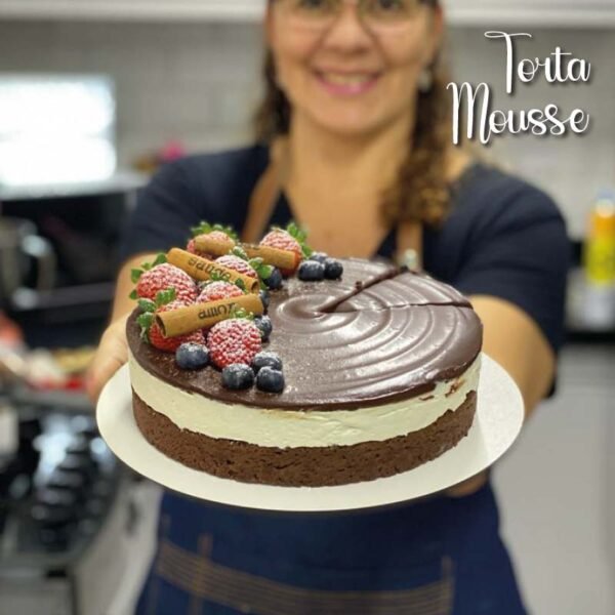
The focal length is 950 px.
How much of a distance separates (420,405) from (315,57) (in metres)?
0.33

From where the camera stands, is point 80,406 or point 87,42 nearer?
point 80,406

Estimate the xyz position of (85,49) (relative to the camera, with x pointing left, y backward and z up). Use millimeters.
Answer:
(622, -2664, 722)

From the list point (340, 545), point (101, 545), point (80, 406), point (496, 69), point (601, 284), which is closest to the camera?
point (496, 69)

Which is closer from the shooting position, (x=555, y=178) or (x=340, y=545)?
(x=340, y=545)

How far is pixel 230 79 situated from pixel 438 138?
5.98ft

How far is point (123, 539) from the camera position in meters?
1.69

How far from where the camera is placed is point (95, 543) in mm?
1517

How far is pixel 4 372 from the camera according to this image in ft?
5.90

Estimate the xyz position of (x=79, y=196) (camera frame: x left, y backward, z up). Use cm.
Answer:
(54, -227, 27)

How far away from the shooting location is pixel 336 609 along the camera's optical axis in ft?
3.70

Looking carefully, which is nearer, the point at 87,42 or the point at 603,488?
the point at 603,488

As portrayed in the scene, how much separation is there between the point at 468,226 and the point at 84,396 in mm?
1088

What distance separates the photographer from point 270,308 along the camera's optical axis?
2.81 feet

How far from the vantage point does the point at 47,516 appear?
1544 millimetres

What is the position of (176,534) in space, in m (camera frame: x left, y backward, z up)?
(0.17, -1.24, -0.30)

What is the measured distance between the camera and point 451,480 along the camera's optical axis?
777mm

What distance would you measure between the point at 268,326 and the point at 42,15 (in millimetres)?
1776

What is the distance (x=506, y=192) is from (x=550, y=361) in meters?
0.21

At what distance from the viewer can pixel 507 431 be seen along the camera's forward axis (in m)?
0.81

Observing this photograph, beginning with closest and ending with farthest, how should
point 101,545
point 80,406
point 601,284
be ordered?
point 101,545 < point 80,406 < point 601,284

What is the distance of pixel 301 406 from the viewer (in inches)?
30.7

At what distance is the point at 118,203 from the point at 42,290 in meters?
0.49
